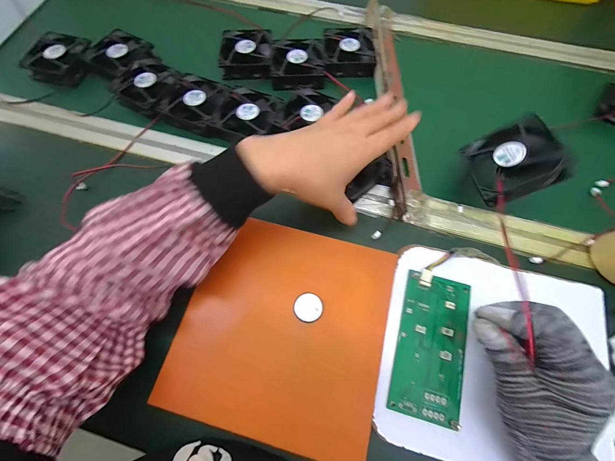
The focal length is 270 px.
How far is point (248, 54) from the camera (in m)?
0.418
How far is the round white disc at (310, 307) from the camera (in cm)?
28.1
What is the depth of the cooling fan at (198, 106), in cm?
39.6
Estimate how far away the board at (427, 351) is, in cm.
27.0
